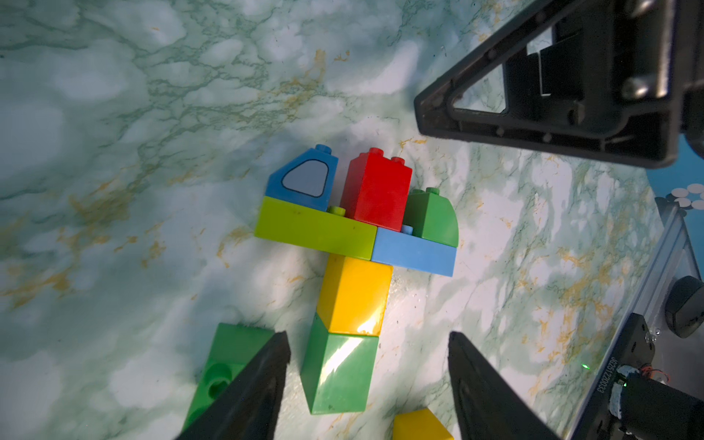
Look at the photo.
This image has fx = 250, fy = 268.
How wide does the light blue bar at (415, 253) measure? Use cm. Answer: Probably around 1.9 cm.
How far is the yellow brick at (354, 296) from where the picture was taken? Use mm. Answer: Looks like 141 mm.
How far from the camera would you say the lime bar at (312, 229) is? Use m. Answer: The lime bar at (312, 229) sits about 0.131 m away.
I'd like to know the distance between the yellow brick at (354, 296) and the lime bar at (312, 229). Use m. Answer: That's roughly 0.044 m.
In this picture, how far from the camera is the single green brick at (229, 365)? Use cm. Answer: I'd estimate 10.4 cm.
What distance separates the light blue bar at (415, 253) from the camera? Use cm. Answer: About 15.9 cm.
